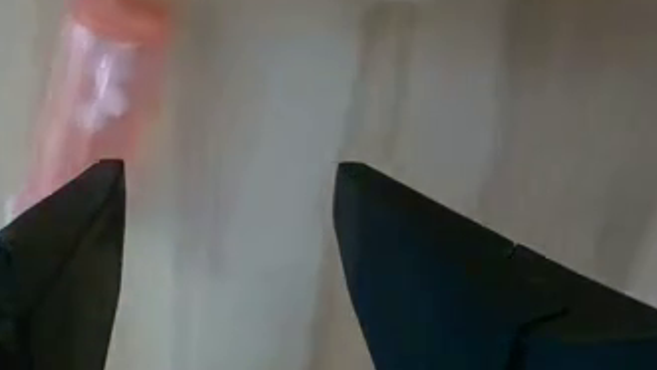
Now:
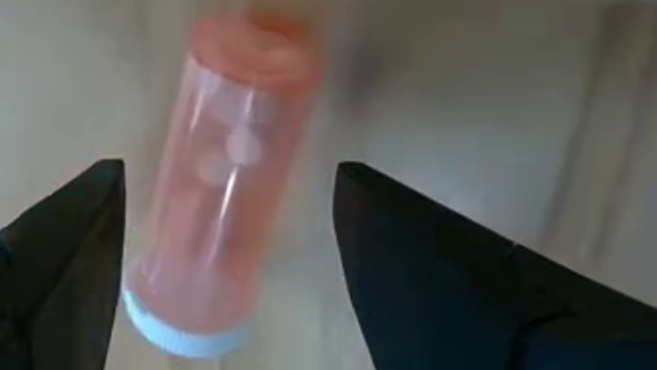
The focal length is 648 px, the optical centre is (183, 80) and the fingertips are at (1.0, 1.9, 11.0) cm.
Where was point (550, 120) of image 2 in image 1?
[335, 90]
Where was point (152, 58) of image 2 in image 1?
[42, 29]
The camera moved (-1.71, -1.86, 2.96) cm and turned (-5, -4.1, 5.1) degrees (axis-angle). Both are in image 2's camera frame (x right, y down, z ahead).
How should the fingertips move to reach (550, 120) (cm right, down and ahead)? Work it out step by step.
In image 1: (335, 90)
Lens distortion: small
Corrected for the turn = (335, 90) rotated by (5, 4.1, -5.1) degrees = (383, 17)
Disparity in x = 383 - 550 = -167 px
Pixels from centre = 383 - 183 = 200 px
Depth = (focal length * move right - pixels from centre * move ahead) / disparity = (648 * (-1.71) - 200 * 2.96) / (-167) = (-1108.08 - 592) / (-167) = -1700.08 / (-167) = 10.2 cm
Right of the camera = (x - centre x) * depth / focal length = (550 - 183) * 10.2 / 648 = 5.8 cm
Down from the camera = (y - centre y) * depth / focal length = (120 - 80) * 10.2 / 648 = 0.6 cm
Offset = (right, down, depth) - fingertips = (5.8, 0.6, 10.2) - (1.0, 1.9, 11.0) = (4.8, -1.3, -0.8) cm
Between the fingers? maybe
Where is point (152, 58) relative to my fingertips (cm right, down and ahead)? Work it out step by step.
In image 1: (42, 29)
Lens distortion: small
Corrected for the turn = (42, 29) rotated by (5, 4.1, -5.1) degrees = (82, -17)
Disparity in y = -17 - 58 = -75 px
Pixels from centre = -17 - 80 = -97 px
Depth = (focal length * move down - pixels from centre * move ahead) / disparity = (648 * (-1.86) - (-97) * 2.96) / (-75) = (-1205.28 - (-287.12)) / (-75) = -918.16 / (-75) = 12.2 cm
Right of the camera = (x - centre x) * depth / focal length = (152 - 183) * 12.2 / 648 = -0.6 cm
Down from the camera = (y - centre y) * depth / focal length = (58 - 80) * 12.2 / 648 = -0.4 cm
Offset = (right, down, depth) - fingertips = (-0.6, -0.4, 12.2) - (1.0, 1.9, 11.0) = (-1.6, -2.3, 1.2) cm
Between the fingers? no
